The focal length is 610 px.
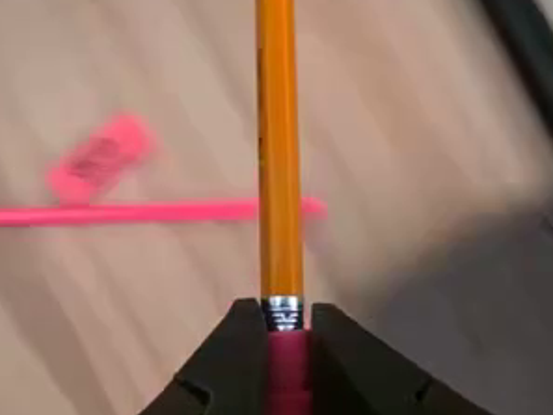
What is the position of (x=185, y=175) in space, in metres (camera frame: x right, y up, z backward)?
(-0.044, 0.015, -0.286)

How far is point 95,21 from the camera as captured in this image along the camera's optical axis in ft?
0.942

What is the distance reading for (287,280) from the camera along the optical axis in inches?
4.02

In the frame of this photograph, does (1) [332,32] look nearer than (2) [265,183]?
No

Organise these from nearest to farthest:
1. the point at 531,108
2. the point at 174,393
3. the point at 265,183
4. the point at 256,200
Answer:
the point at 174,393 → the point at 265,183 → the point at 256,200 → the point at 531,108

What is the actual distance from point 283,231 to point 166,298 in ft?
0.616

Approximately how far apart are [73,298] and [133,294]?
1.08 inches

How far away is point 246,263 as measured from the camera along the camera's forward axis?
28.6cm

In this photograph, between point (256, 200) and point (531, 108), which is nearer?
point (256, 200)

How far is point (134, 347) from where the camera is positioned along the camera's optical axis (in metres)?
0.275

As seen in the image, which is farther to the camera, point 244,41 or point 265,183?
point 244,41

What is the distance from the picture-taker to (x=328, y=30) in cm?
30.3

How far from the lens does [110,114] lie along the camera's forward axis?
28.4cm

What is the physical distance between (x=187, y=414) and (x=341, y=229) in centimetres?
23.3

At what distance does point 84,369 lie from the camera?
271mm

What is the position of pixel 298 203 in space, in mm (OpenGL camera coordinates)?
(4, 1, -106)

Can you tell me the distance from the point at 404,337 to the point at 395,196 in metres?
0.068

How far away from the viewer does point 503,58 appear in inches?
12.37

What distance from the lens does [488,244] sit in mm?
303

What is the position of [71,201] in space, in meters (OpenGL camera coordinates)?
(-0.094, 0.002, -0.272)

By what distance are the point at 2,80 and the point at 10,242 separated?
3.02 inches

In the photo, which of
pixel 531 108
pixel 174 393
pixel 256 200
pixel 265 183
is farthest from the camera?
pixel 531 108

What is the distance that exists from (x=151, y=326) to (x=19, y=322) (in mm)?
60
